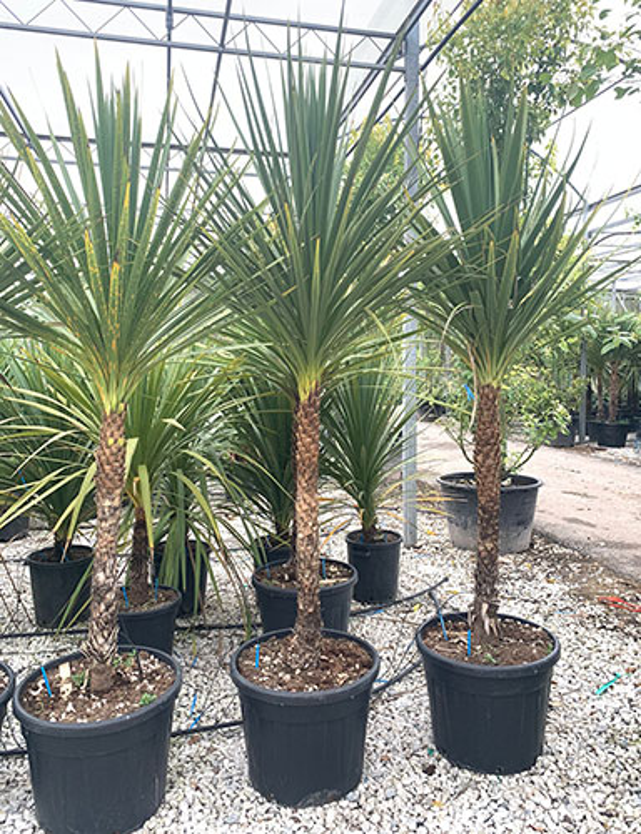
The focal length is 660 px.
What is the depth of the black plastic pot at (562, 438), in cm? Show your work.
Endpoints: (550, 441), (575, 441)
Real size ≈ 27.2 cm
Size in the image = 575 - 550 = 25 px
Depth = focal length × real size / size in the image = 660 × 27.2 / 25 = 718.1 cm
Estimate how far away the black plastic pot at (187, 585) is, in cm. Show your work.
Endpoints: (187, 540), (187, 617)
Real size ≈ 31.0 cm
Size in the image = 617 - 540 = 77 px
Depth = focal length × real size / size in the image = 660 × 31.0 / 77 = 265.7 cm
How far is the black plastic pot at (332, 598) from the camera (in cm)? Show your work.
Endpoints: (251, 579), (357, 579)
Real size ≈ 34.2 cm
Size in the image = 357 - 251 = 106 px
Depth = focal length × real size / size in the image = 660 × 34.2 / 106 = 212.9 cm
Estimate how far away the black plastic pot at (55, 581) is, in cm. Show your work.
Endpoints: (57, 544), (57, 628)
Real size ≈ 31.2 cm
Size in the image = 628 - 544 = 84 px
Depth = focal length × real size / size in the image = 660 × 31.2 / 84 = 245.1 cm
